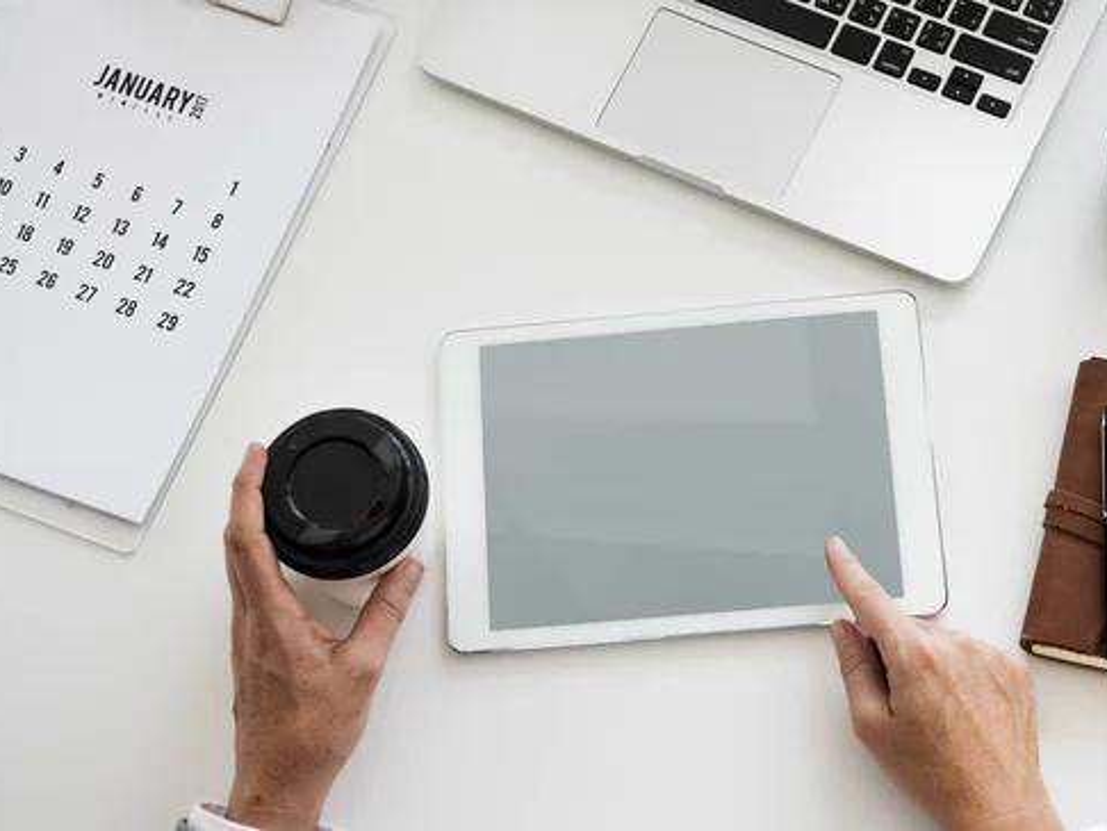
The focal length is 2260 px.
Whats the length of the digital tablet at (682, 472)
(A) 24.7cm (B) 15.8cm
-> (A) 24.7cm
The black keyboard key at (991, 58) — how long is it?
(A) 8.4cm (B) 4.0cm (C) 1.9cm (D) 17.8cm
-> (B) 4.0cm
will need to grip the coffee cup at (345, 499), how wide is it
(A) 9.2cm (B) 19.4cm
-> (A) 9.2cm
